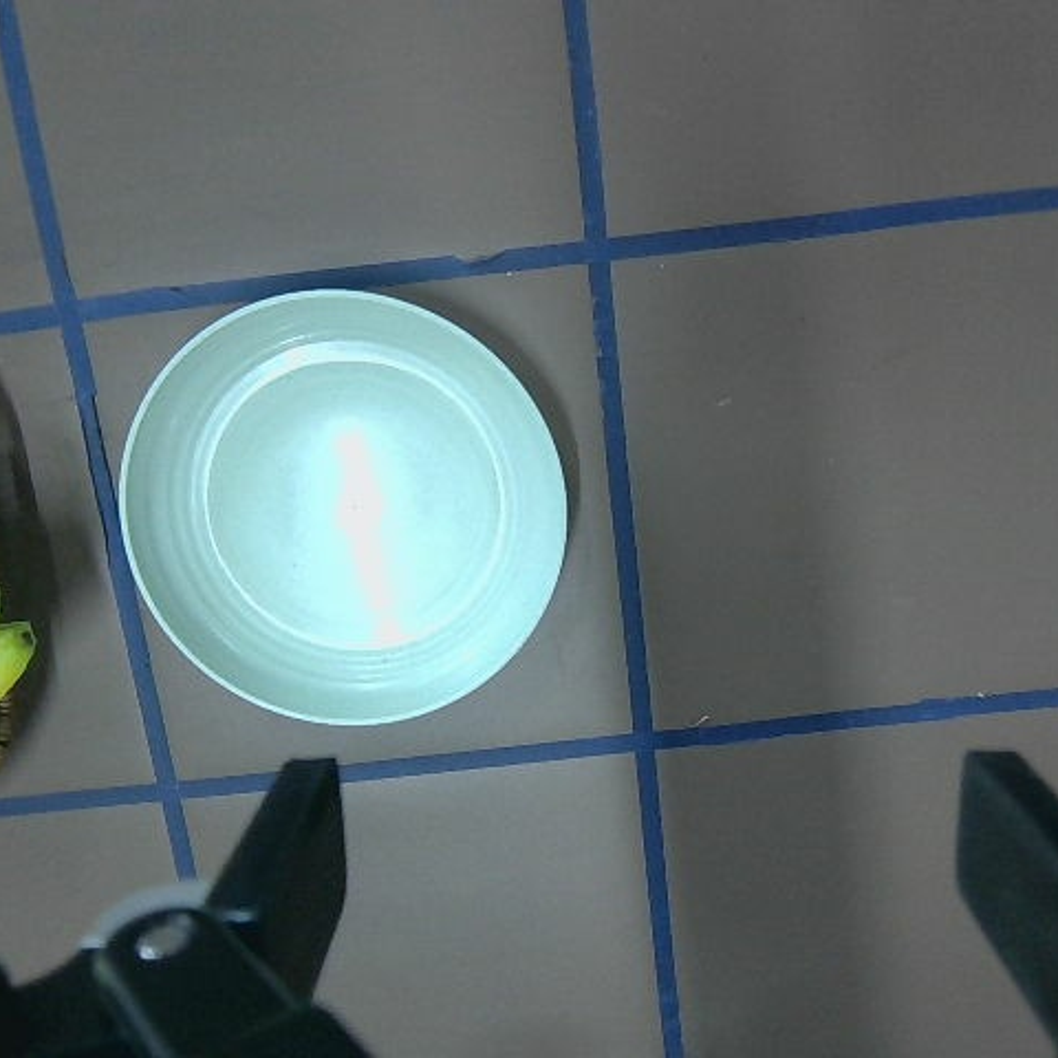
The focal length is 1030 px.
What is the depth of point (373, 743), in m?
0.509
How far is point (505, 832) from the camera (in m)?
0.522
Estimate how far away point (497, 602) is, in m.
0.479
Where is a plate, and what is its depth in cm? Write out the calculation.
Pixel: (342, 505)
Opposite edges: (120, 509), (567, 509)
Size in pixels = 567 − 120 = 447 px
Physical size ≈ 19.8 cm
Depth = focal length × physical size ÷ size in pixels = 1030 × 19.8 ÷ 447 = 45.6 cm
